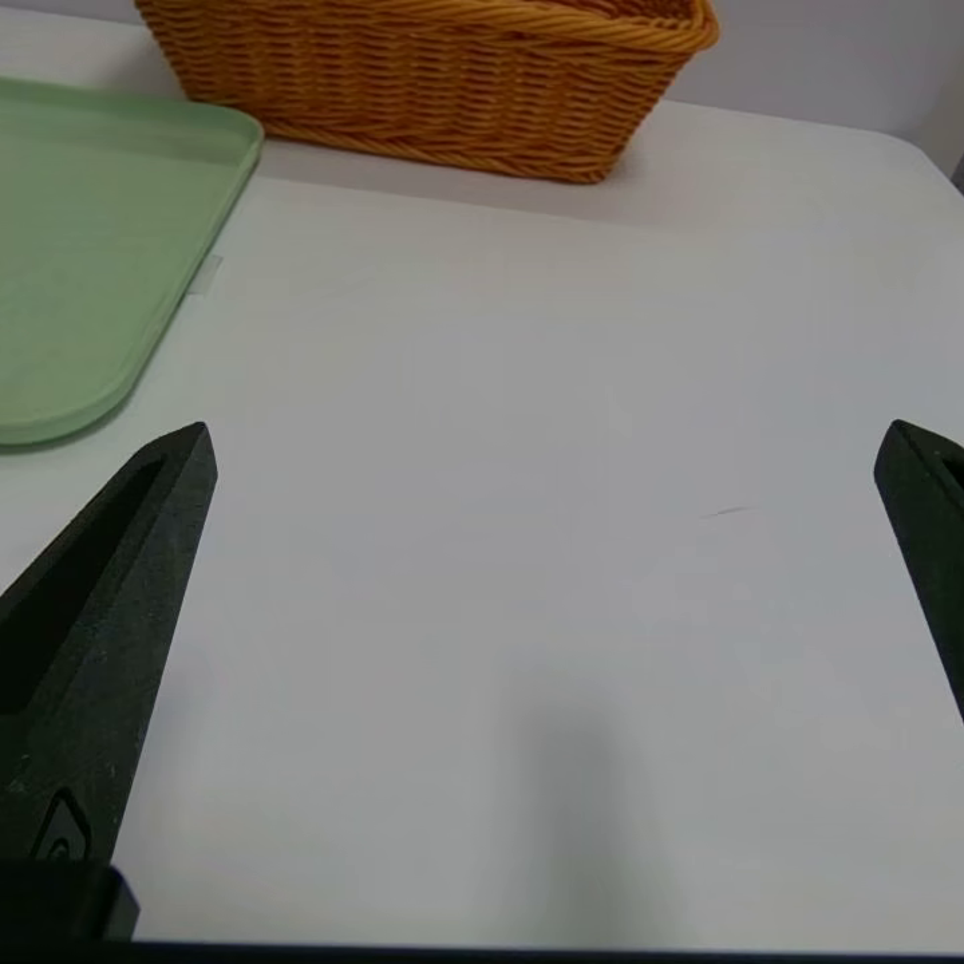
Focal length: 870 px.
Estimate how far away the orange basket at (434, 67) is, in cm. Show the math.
Real span ≈ 24.3 cm
Edges: (184, 92), (664, 92)
Span in the image = 664 − 184 = 480 px
Depth = focal length × real span ÷ span in the image = 870 × 24.3 ÷ 480 = 44.0 cm
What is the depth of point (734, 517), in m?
0.279
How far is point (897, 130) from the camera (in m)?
0.594
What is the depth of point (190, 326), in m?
0.322
